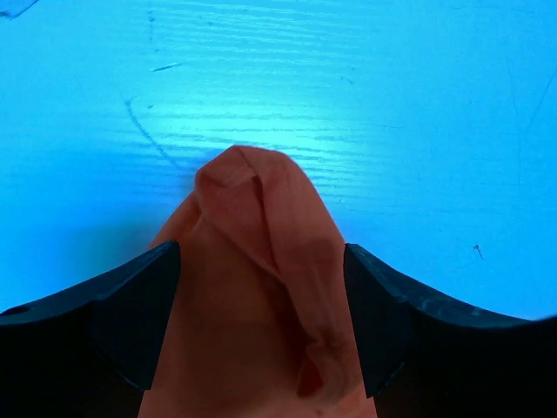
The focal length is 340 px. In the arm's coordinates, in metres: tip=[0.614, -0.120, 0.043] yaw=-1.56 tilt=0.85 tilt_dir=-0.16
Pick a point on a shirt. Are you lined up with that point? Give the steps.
Shirt: at (261, 209)
Spot straight below the gripper: (256, 246)
Error right in the image: about 0.002 m
Error up in the image: about 0.018 m
Image right, in the arm's axes = (cos(yaw), sin(yaw)) = (cos(-1.56), sin(-1.56)) = (0.011, -1.000)
Image up, in the arm's axes = (-sin(yaw), cos(yaw)) = (1.000, 0.011)
Move = error right * image right + error up * image up = 0.002 * (0.011, -1.000) + 0.018 * (1.000, 0.011) = (0.018, -0.002) m
New position = tip + move = (0.614, -0.120) + (0.018, -0.002) = (0.632, -0.122) m
Length of the move = sqrt(0.018^2 + (-0.002)^2) = 0.018 m
Lined up (within 0.02 m)? 0.018 < 0.02, so yes
